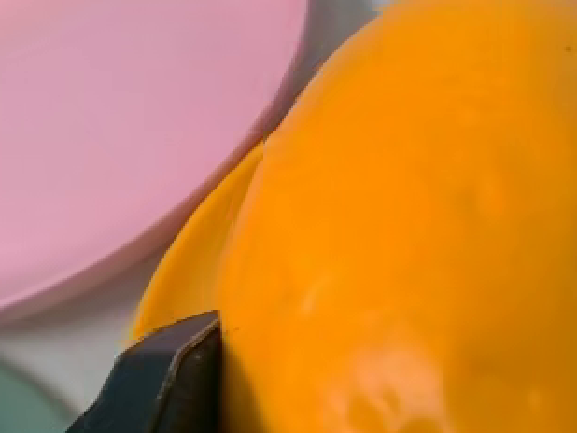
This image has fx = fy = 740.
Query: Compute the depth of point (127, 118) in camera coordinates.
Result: 24.4 cm, roughly.
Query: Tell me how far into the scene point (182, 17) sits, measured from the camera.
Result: 26.9 cm.
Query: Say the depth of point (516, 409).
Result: Maybe 6.4 cm.
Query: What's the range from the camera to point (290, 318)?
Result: The depth is 7.6 cm.
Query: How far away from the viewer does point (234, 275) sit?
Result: I'd estimate 8.7 cm.
